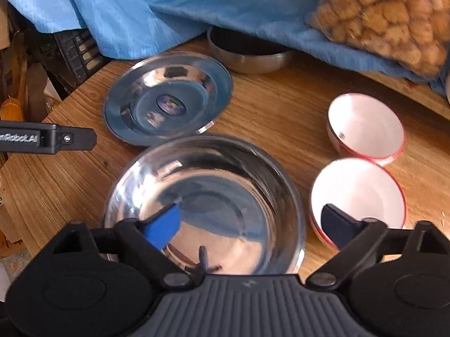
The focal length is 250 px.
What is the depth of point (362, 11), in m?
0.209
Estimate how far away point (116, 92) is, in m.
0.276
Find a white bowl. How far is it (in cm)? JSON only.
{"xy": [358, 186], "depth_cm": 20.8}
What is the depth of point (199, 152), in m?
0.219
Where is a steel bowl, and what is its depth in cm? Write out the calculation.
Location: (240, 206)
Opposite edges: (202, 245), (215, 134)
Span in the image = sqrt((215 - 202)^2 + (245 - 134)^2) = 112 px
Actual span: about 9.7 cm
Depth = focal length * actual span / span in the image = 250 * 9.7 / 112 = 21.7 cm
